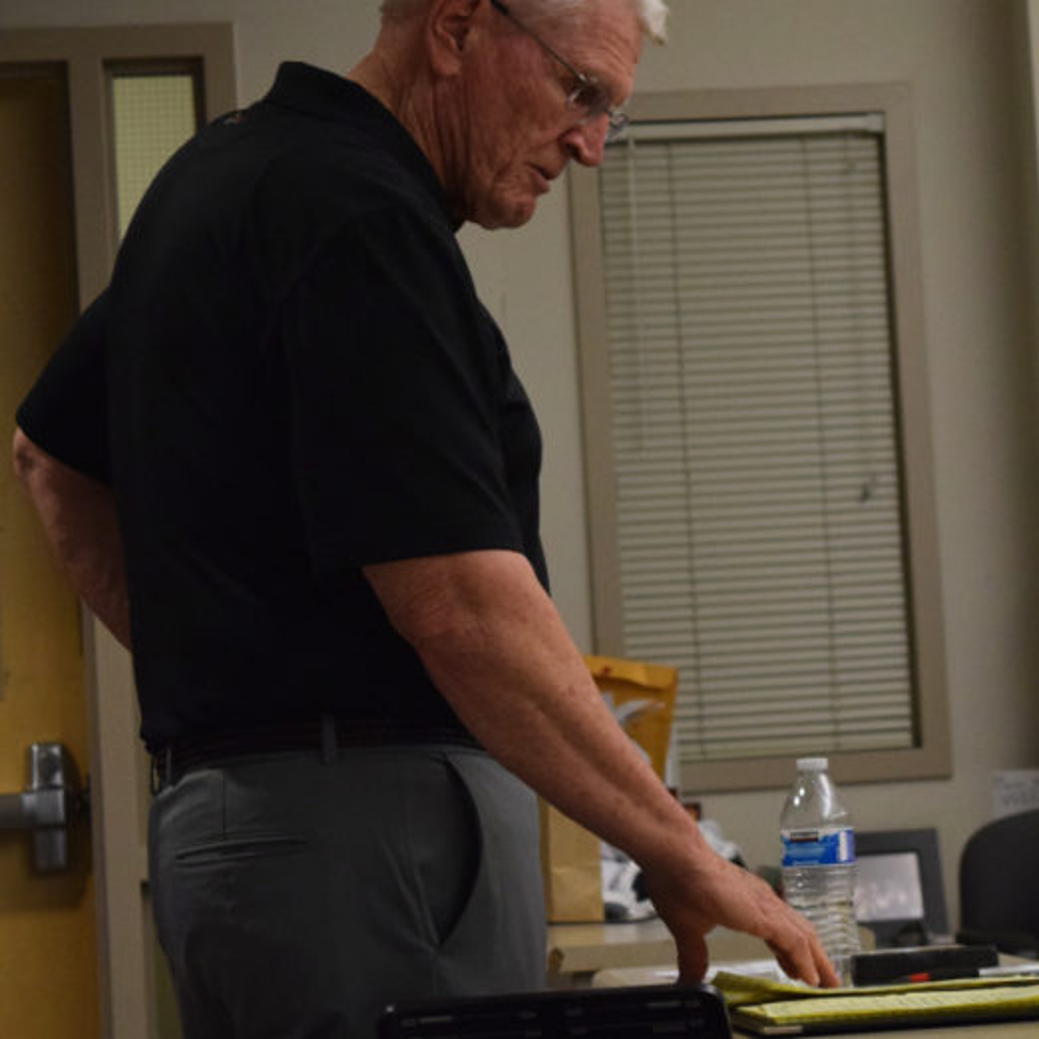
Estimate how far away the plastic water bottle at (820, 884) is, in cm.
440.6
